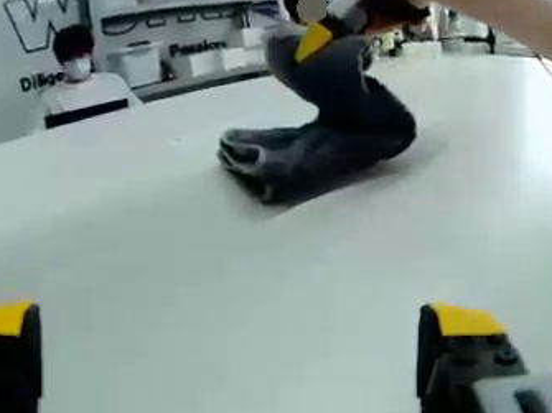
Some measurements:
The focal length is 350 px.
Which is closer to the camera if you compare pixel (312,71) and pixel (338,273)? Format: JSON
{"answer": "pixel (338,273)"}

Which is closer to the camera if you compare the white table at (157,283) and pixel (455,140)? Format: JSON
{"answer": "white table at (157,283)"}

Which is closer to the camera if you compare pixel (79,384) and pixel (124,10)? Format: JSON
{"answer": "pixel (79,384)"}

